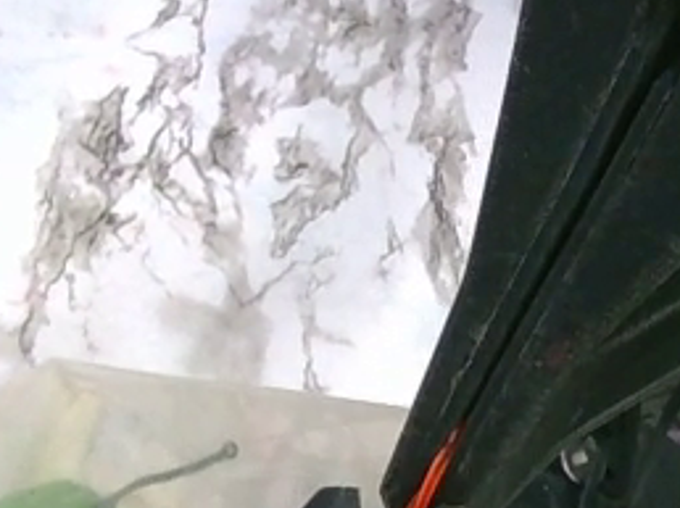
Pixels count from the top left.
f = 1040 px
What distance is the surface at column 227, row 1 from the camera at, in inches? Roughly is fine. 21in
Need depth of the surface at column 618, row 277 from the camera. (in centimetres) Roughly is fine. 13cm
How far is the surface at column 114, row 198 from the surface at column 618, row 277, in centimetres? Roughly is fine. 36cm
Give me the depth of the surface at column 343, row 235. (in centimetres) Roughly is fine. 51cm
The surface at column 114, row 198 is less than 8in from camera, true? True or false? false
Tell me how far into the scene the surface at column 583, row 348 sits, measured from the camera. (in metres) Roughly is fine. 0.13m
